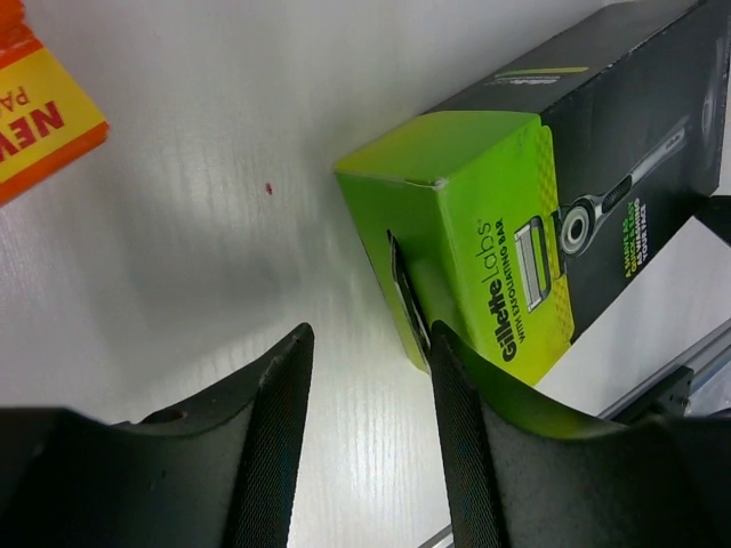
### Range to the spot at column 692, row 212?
21.9 cm.

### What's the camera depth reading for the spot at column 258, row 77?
13.3 cm.

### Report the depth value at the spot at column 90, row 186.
11.5 cm.

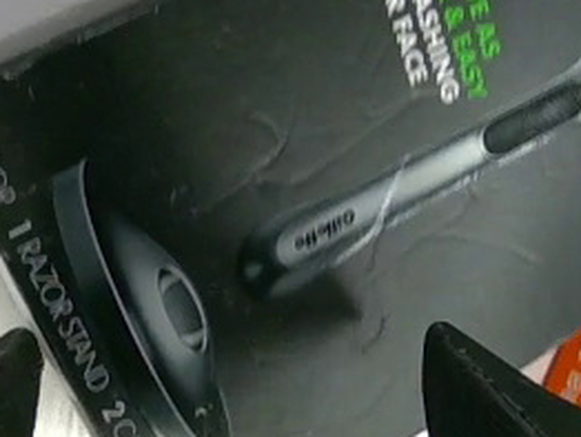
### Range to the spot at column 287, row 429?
15.7 cm.

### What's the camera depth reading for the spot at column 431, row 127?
15.8 cm.

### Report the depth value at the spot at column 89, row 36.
13.0 cm.

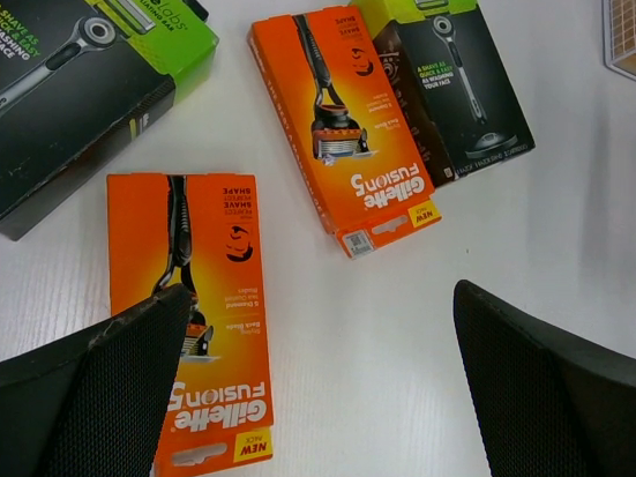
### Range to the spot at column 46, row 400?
7.4 cm.

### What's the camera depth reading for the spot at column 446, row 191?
41.6 cm.

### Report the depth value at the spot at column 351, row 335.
36.3 cm.

